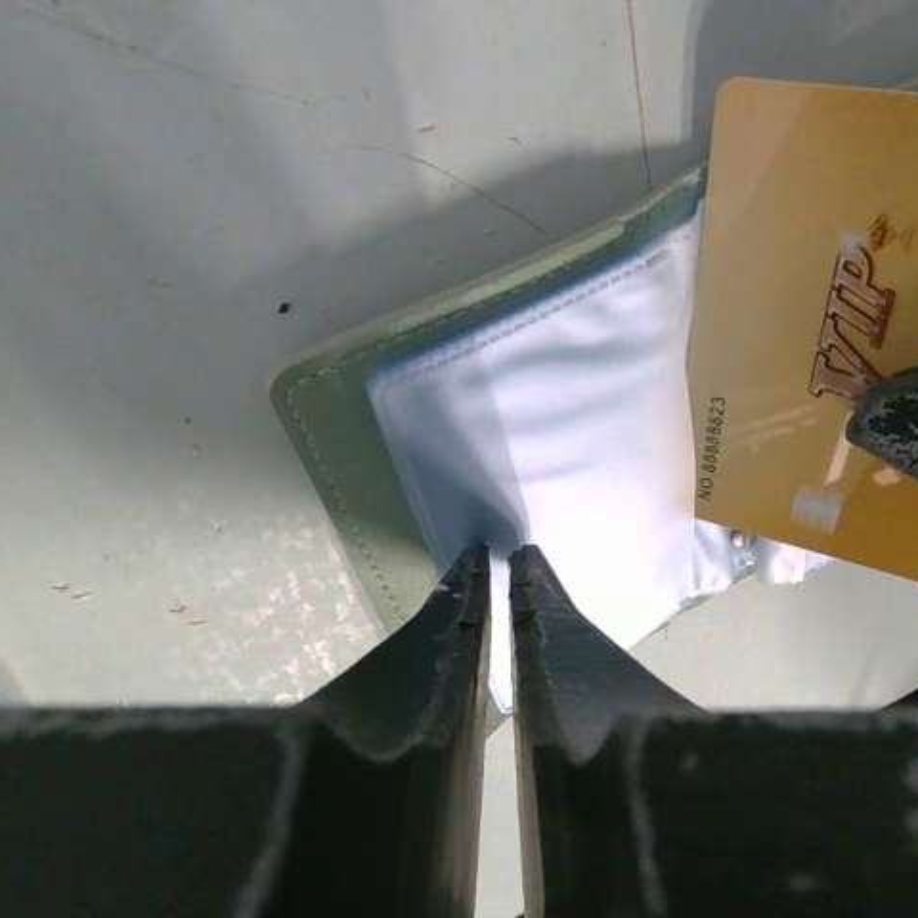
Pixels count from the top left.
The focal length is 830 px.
Q: In which lateral direction, left or right, does the card at (907, 211) sit relative to the gripper?
A: Right.
